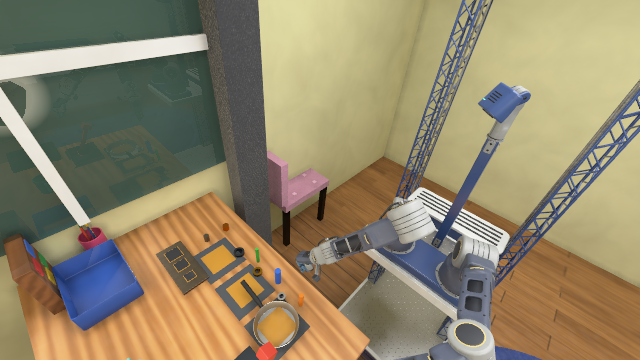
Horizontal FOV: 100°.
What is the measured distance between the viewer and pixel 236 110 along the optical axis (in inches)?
51.97

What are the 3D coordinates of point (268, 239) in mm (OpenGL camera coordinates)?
(-397, -458, -2097)

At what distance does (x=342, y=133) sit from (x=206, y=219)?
4.733 ft

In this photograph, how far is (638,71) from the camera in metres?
1.77

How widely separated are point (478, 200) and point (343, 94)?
6.118 feet

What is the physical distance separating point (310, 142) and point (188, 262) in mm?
1269

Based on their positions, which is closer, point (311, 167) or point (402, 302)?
point (402, 302)

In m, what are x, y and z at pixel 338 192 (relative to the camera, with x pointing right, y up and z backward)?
(0.196, -0.132, -2.884)

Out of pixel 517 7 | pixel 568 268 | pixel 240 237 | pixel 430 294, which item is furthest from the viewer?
pixel 568 268

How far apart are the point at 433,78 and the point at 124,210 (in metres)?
2.71

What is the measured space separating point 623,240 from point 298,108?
2788mm

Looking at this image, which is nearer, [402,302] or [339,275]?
[402,302]

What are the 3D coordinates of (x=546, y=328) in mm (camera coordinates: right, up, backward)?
(1605, -1052, -1929)

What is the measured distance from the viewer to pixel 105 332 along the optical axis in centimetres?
104.2

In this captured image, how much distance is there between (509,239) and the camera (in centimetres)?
120.4

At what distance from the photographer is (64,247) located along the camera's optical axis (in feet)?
3.99

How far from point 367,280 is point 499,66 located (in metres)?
2.05

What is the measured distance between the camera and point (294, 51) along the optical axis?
1634 millimetres

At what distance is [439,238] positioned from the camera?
116.6cm

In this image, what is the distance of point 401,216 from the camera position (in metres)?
0.69

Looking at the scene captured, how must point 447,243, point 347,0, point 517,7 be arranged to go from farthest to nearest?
point 517,7, point 347,0, point 447,243

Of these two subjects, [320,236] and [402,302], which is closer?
[402,302]

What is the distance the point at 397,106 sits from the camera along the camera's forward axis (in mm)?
3062
